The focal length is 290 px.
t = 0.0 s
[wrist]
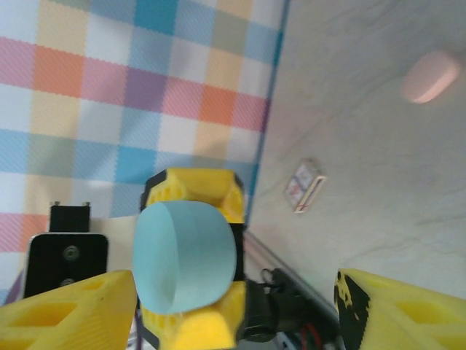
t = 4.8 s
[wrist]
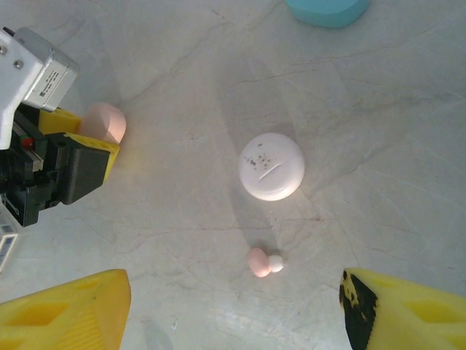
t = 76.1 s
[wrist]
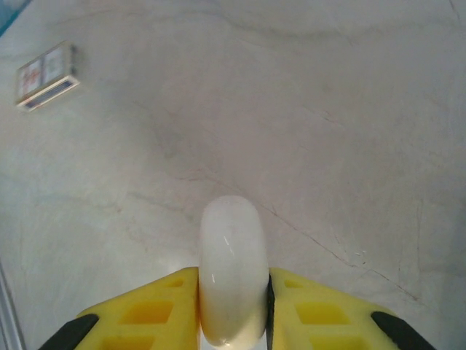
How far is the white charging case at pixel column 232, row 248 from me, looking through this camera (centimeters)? 7.9 centimetres
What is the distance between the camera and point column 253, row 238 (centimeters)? 8.2 centimetres
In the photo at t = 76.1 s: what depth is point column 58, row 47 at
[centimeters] 35.1 centimetres
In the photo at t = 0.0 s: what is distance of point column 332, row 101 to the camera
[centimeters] 49.6 centimetres
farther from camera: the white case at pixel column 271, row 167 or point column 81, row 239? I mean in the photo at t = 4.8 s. Point column 81, row 239
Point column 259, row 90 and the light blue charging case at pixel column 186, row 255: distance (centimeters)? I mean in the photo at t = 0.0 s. 70.6 centimetres
